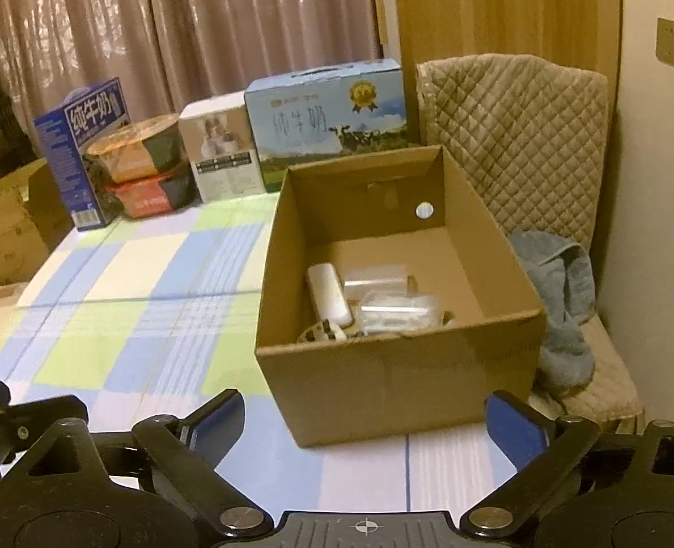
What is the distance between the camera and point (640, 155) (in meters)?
0.701

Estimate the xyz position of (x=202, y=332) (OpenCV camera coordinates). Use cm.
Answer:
(-16.8, 7.2, 50.9)

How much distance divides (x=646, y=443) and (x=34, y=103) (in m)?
2.325

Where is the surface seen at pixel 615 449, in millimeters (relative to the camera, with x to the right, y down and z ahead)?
(59, 37, 71)

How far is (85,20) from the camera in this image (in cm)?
133.7

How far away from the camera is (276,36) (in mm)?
1425

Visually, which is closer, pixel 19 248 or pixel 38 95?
pixel 19 248

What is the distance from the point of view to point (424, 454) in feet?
1.095

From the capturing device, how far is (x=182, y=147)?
2.468ft

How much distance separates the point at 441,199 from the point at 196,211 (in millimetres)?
452

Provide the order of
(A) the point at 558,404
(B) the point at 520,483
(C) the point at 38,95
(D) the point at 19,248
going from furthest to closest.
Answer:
(C) the point at 38,95, (D) the point at 19,248, (A) the point at 558,404, (B) the point at 520,483

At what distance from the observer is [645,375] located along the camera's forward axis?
74.3 centimetres

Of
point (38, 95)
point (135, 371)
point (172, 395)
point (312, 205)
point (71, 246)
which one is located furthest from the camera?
point (38, 95)

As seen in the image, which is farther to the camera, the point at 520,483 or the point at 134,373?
the point at 134,373

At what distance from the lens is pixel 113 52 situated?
4.721ft

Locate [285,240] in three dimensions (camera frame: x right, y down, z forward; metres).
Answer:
(-0.058, -0.038, 0.473)

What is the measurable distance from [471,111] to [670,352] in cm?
63.2

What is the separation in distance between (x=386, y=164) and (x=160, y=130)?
0.422 meters

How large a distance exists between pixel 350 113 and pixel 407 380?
51.6 cm

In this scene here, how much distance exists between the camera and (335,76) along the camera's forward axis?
652 millimetres

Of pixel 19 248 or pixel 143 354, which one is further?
pixel 19 248

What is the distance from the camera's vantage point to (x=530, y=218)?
85.0cm

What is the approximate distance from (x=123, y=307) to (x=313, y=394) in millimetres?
404
